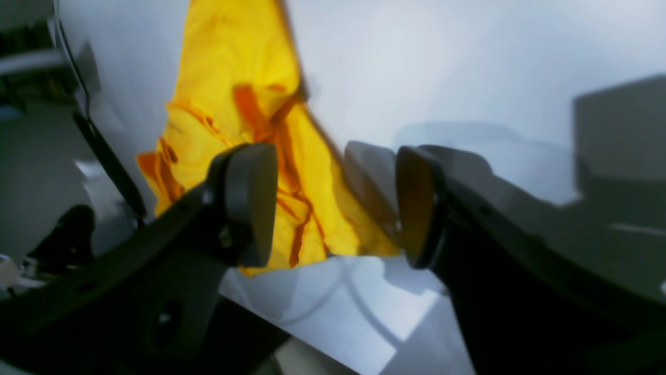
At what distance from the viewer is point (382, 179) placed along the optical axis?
151 mm

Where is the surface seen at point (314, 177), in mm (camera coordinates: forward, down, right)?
(171, -6, -11)

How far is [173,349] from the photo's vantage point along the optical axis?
0.222ft

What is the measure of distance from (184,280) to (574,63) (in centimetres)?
12.5

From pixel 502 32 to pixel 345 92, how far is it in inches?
2.87

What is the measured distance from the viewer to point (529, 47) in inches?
3.52

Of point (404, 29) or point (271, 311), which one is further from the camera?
point (271, 311)

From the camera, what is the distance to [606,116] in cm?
8.4

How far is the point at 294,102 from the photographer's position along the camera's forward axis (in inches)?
6.51

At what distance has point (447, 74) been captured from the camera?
11.0 cm

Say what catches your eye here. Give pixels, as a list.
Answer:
- wrinkled shirt (245, 120)

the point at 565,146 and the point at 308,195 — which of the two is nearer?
the point at 565,146

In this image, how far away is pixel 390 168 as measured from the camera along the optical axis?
0.472 feet

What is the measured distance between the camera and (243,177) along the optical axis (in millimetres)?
84

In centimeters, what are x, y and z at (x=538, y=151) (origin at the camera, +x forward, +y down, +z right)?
(9.9, -1.3, 7.2)

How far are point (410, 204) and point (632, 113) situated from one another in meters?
0.067

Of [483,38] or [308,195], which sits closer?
[483,38]

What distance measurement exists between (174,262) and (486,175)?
11.2cm
